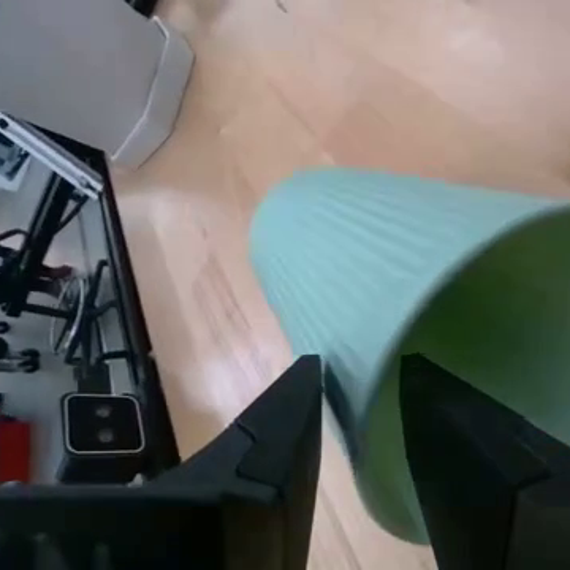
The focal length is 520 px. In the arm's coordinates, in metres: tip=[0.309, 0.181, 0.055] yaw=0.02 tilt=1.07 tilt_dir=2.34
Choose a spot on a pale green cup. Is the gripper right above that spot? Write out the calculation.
Pale green cup: pixel (502, 282)
Going straight down, the gripper lands at: (506, 391)
Error right in the image: about 0.010 m
Error up in the image: about 0.027 m
Image right, in the arm's axes = (cos(yaw), sin(yaw)) = (cos(0.02), sin(0.02)) = (1.000, 0.020)
Image up, in the arm's axes = (-sin(yaw), cos(yaw)) = (-0.020, 1.000)
Move = error right * image right + error up * image up = 0.010 * (1.000, 0.020) + 0.027 * (-0.020, 1.000) = (0.009, 0.027) m
Goal = tip + move = (0.309, 0.181) + (0.009, 0.027) = (0.318, 0.208) m
Length of the move = sqrt(0.009^2 + 0.027^2) = 0.028 m
Lined up (within 0.02 m)? 0.028 >= 0.02, so no
